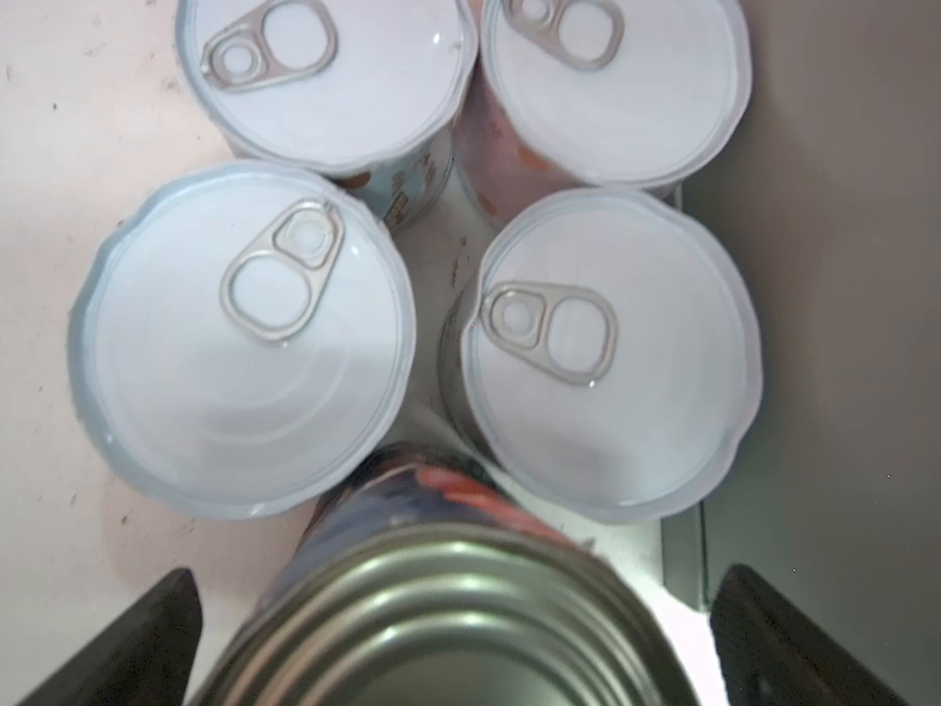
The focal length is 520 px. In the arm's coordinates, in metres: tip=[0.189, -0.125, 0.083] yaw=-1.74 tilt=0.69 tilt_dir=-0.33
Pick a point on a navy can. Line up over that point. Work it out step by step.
Navy can: pixel (447, 661)
Where the gripper would land: (450, 605)
Offset right in the picture ≈ -0.004 m
Offset up in the picture ≈ 0.001 m
Picture right, in the arm's axes = (cos(yaw), sin(yaw)) = (cos(-1.74), sin(-1.74)) = (-0.168, -0.986)
Picture up, in the arm's axes = (-sin(yaw), cos(yaw)) = (0.986, -0.168)
Move = offset right × picture right + offset up × picture up = -0.004 × (-0.168, -0.986) + 0.001 × (0.986, -0.168) = (0.002, 0.004) m
Target = tip + move = (0.189, -0.125) + (0.002, 0.004) = (0.191, -0.121) m
Length of the move = √(0.002² + 0.004²) = 0.004 m
Lined up already (within 0.02 m)? 0.004 < 0.02, so yes
